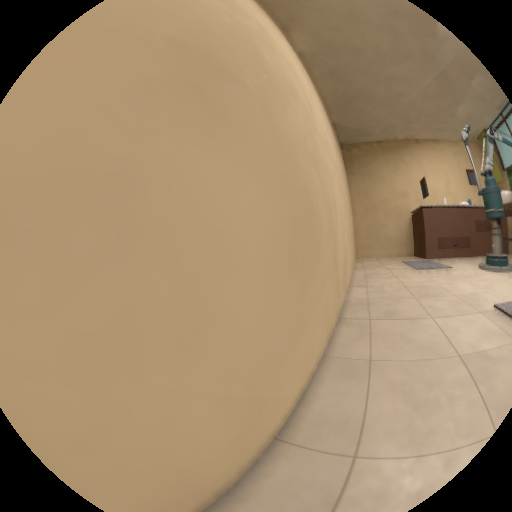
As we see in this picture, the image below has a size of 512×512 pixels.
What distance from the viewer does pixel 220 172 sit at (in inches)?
5.30

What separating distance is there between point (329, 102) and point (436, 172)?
9.383 ft

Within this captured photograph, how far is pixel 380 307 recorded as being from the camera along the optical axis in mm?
758

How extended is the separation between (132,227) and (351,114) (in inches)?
148.75

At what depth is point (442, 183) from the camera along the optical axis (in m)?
2.14

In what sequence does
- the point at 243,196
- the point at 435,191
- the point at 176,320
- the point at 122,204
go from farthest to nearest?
the point at 435,191
the point at 243,196
the point at 176,320
the point at 122,204

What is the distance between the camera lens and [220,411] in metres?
0.12

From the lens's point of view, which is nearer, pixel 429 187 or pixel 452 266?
pixel 452 266

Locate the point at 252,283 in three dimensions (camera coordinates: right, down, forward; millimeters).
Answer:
(-3, 26, 169)

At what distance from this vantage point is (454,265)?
1283 millimetres

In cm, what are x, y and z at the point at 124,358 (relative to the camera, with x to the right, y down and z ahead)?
(-7.0, 5.4, 6.6)

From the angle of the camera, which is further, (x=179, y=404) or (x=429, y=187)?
(x=429, y=187)

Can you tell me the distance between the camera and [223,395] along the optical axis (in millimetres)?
124

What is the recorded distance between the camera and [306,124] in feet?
1.45

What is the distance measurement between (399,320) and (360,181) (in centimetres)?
373.4

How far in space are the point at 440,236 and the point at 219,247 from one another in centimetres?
355.0

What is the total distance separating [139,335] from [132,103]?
139 mm

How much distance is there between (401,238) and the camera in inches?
114.03

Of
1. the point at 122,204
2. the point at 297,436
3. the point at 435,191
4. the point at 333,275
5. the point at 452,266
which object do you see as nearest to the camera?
the point at 122,204

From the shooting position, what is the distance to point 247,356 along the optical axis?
0.16m

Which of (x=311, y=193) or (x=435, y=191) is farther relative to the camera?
(x=435, y=191)

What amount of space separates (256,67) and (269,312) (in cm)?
40.8

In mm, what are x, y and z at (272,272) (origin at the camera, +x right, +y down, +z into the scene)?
(19, 19, 203)
